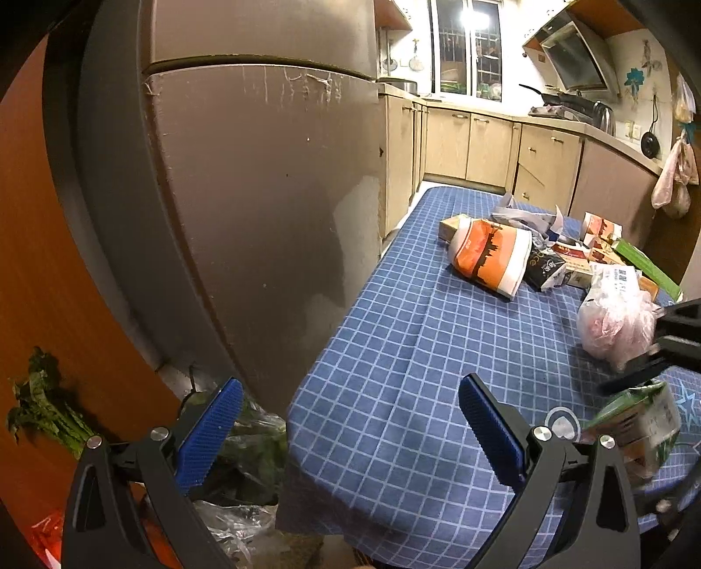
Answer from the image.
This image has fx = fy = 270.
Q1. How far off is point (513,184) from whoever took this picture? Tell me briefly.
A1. It's 171.5 centimeters away.

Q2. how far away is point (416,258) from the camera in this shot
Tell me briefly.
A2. 29.6 centimeters or so.

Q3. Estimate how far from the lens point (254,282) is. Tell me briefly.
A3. Somewhere near 33.3 centimeters.

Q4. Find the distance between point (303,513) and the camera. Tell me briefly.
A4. The camera is 12.4 centimeters from point (303,513).

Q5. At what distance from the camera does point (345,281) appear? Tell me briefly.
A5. Roughly 63.5 centimeters from the viewpoint.

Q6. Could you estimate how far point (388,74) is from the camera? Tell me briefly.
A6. Somewhere near 192.8 centimeters.

